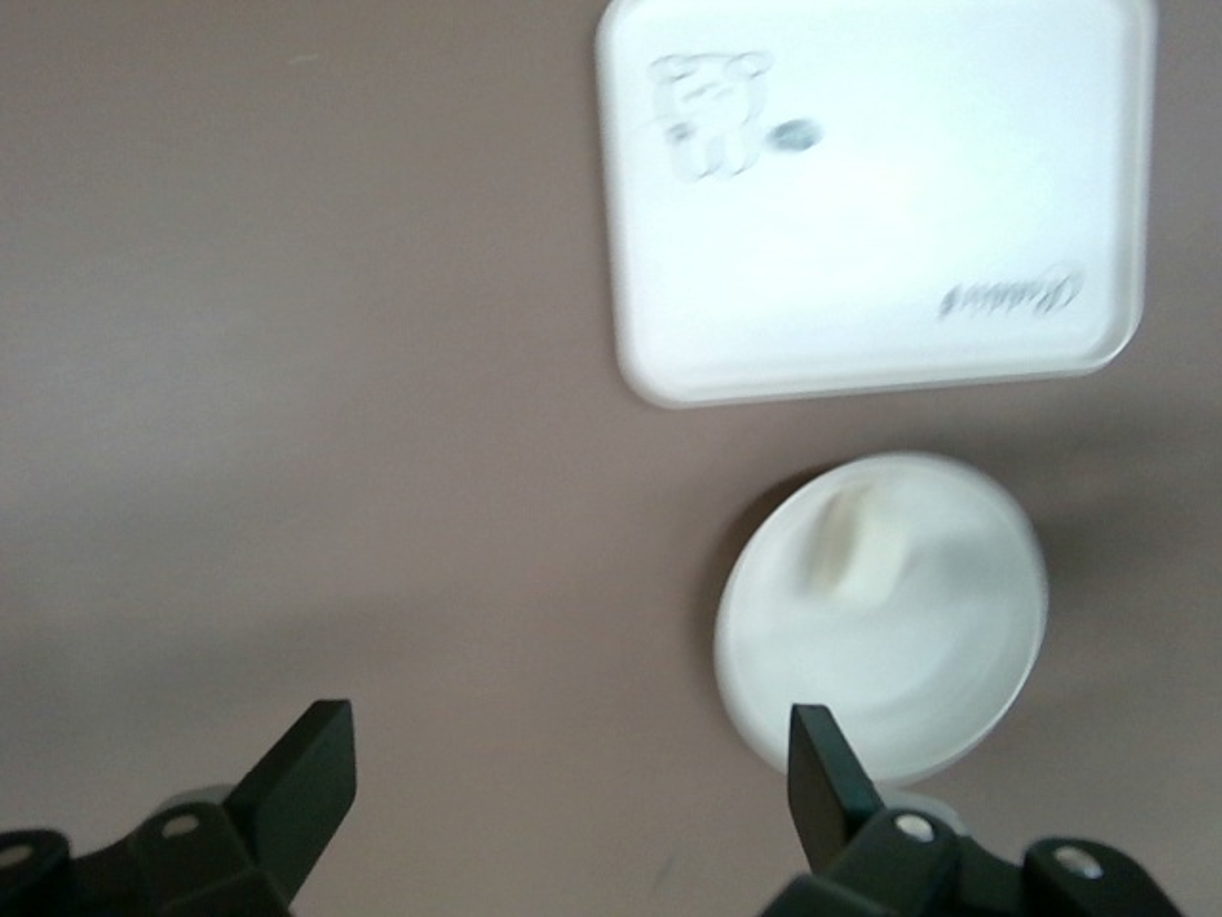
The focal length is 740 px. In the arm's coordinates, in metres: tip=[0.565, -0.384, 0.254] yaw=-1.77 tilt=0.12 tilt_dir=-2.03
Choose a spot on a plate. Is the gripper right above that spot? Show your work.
Plate: at (919, 661)
Going straight down, the gripper lands at: (545, 523)
Error right in the image ≈ 0.224 m
Error up in the image ≈ -0.095 m
Image right, in the arm's axes = (cos(yaw), sin(yaw)) = (cos(-1.77), sin(-1.77)) = (-0.198, -0.980)
Image up, in the arm's axes = (-sin(yaw), cos(yaw)) = (0.980, -0.198)
Move = error right × image right + error up × image up = 0.224 × (-0.198, -0.980) + (-0.095) × (0.980, -0.198) = (-0.137, -0.201) m
Target = tip + move = (0.565, -0.384) + (-0.137, -0.201) = (0.428, -0.585) m
Length of the move = √((-0.137)² + (-0.201)²) = 0.243 m
Lined up (within 0.02 m)? 0.243 ≥ 0.02, so no
